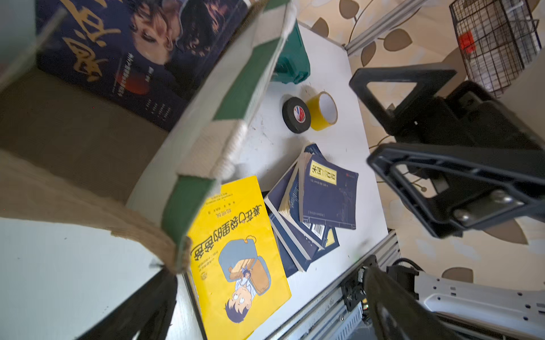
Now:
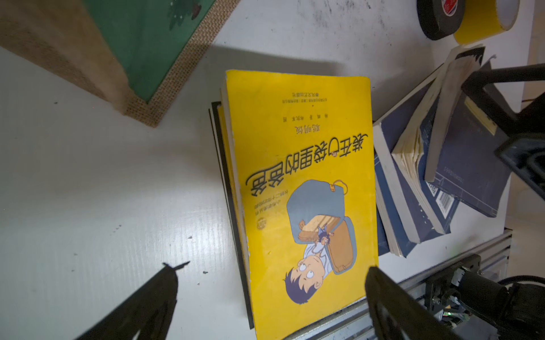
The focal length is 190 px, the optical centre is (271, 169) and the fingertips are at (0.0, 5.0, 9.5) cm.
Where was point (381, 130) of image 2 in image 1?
[269, 200]
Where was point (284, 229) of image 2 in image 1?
[219, 275]
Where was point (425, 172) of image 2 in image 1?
[299, 216]
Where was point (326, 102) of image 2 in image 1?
[232, 195]
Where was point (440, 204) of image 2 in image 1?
[315, 232]
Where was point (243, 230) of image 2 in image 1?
[192, 283]
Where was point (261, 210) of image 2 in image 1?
[202, 267]
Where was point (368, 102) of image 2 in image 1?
[257, 188]
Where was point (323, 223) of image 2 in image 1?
[244, 264]
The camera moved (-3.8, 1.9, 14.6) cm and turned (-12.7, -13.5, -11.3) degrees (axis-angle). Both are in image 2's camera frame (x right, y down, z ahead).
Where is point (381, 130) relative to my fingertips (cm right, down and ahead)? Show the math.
In image 1: (269, 200)
Lens distortion: small
Corrected for the turn = (269, 200) rotated by (12.7, 13.5, 11.3) degrees = (312, 161)
Parallax in x = 312 - 381 = -69 px
Pixels from centre = 312 - 271 = 41 px
Depth = (focal length · move right - pixels from centre · move ahead) / parallax = (190 · (-3.8) - 41 · 14.6) / (-69) = (-722 - 598.6) / (-69) = -1320.6 / (-69) = 19.1 cm
Right of the camera ≈ 11.1 cm
Down from the camera ≈ -3.7 cm
Offset = (right, down, depth) - fingertips = (11.1, -3.7, 19.1) - (0.0, 5.0, 9.5) = (11.1, -8.7, 9.6) cm
Would closing now pinch that exact spot? no
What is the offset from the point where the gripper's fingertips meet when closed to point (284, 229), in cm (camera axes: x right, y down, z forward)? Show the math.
In image 1: (219, 275)
Lens distortion: small
Corrected for the turn = (219, 275) rotated by (12.7, 13.5, 11.3) degrees = (254, 216)
Parallax in x = 254 - 284 = -30 px
Pixels from centre = 254 - 271 = -17 px
Depth = (focal length · move right - pixels from centre · move ahead) / parallax = (190 · (-3.8) - (-17) · 14.6) / (-30) = (-722 - (-248.2)) / (-30) = -473.8 / (-30) = 15.8 cm
Right of the camera ≈ 1.1 cm
Down from the camera ≈ 4.7 cm
Offset = (right, down, depth) - fingertips = (1.1, 4.7, 15.8) - (0.0, 5.0, 9.5) = (1.1, -0.3, 6.3) cm
Would closing now pinch that exact spot? no
